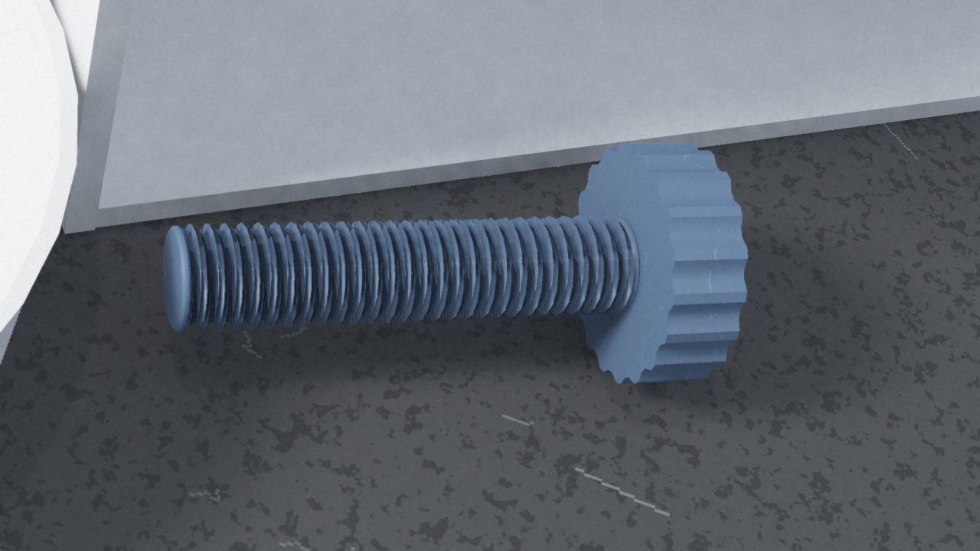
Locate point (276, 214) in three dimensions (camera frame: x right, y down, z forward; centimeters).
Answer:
(-4.4, -1.3, 37.1)

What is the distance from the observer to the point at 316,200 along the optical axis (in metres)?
0.376

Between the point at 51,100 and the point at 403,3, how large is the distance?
0.112m

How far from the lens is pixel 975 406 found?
1.289 ft

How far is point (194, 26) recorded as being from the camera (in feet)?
1.271

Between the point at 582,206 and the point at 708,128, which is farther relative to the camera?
the point at 708,128

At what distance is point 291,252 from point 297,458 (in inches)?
1.61

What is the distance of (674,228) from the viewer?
1.105 feet

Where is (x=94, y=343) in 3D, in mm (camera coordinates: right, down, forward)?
(-75, 13, 340)

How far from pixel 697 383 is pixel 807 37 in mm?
110

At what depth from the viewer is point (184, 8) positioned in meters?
0.390

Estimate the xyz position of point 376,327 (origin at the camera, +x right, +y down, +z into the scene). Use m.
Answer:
(-0.023, 0.010, 0.361)

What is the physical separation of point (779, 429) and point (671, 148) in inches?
2.56

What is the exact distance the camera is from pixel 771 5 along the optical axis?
1.461 ft

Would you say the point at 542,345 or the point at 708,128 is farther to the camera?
the point at 708,128

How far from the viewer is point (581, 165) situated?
404 mm

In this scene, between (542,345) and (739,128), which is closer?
(542,345)

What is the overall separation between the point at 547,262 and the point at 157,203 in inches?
3.13

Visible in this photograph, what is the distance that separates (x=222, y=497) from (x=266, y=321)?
0.033m

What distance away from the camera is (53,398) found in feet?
1.086

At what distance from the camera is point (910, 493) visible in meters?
0.373
